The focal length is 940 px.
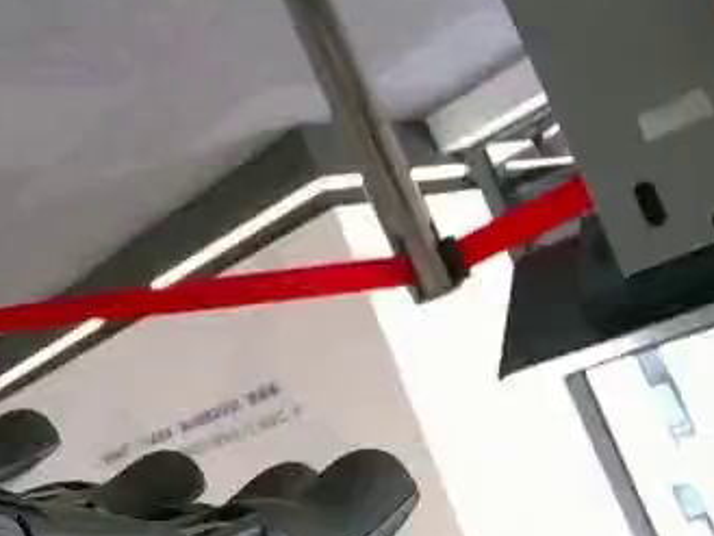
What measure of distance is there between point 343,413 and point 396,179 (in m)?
1.49

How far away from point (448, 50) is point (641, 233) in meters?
2.02

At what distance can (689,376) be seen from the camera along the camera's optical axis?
368.9 centimetres

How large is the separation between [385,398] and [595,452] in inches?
32.11

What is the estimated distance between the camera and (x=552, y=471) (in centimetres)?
294.0

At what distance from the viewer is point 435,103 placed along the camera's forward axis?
3343mm

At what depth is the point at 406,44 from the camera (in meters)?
2.72

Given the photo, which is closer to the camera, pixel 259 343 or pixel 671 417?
pixel 259 343

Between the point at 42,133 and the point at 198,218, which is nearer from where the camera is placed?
the point at 42,133

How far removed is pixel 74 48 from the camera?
207.2 centimetres

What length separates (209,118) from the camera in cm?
276.4

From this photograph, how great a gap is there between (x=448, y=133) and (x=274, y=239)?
75.6cm

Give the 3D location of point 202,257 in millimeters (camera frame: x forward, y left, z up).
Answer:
(3295, 550, 38)

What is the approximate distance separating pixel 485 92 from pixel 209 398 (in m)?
1.38

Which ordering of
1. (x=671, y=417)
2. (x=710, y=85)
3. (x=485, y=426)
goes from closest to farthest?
(x=710, y=85)
(x=485, y=426)
(x=671, y=417)

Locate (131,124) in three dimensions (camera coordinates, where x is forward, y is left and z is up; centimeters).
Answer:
(260.8, 64.3, 40.9)

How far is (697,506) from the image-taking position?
3709 millimetres

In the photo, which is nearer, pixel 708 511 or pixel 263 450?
pixel 263 450

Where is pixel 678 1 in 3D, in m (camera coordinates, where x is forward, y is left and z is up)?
(0.976, -0.299, 0.257)

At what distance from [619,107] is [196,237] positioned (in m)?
2.49

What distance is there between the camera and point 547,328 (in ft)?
3.32

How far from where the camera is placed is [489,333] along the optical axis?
117.55 inches

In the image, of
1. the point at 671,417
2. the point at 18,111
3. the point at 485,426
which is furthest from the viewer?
the point at 671,417
